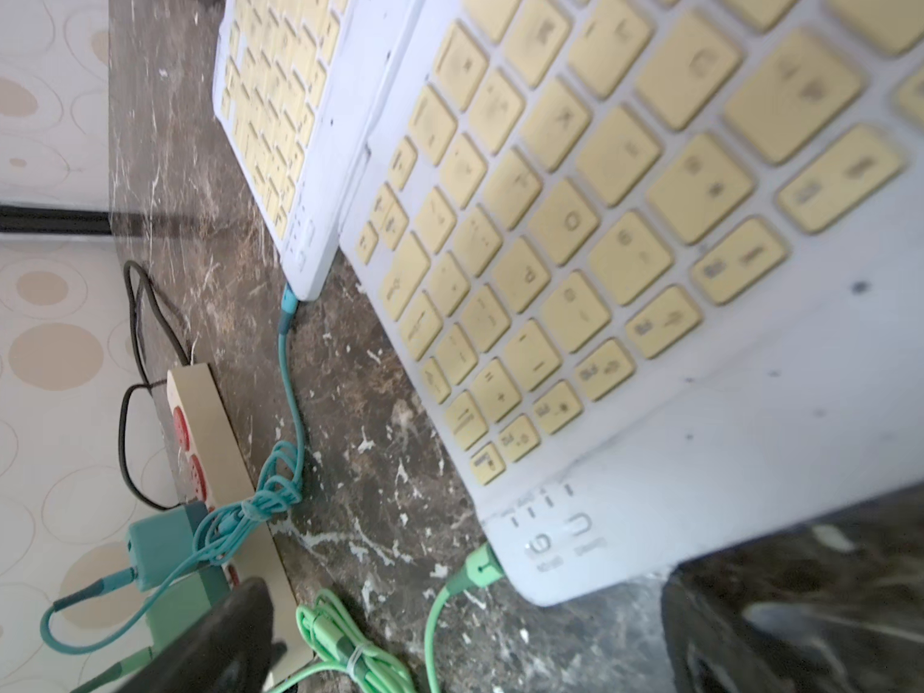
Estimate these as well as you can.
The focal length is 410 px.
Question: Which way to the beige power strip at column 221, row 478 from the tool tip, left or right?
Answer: Left.

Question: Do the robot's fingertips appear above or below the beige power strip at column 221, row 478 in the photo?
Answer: Below.

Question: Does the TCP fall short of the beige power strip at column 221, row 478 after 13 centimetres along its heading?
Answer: yep

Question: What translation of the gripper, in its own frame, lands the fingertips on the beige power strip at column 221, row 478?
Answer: Left by 19.7 centimetres, down by 13.2 centimetres, forward by 18.4 centimetres.

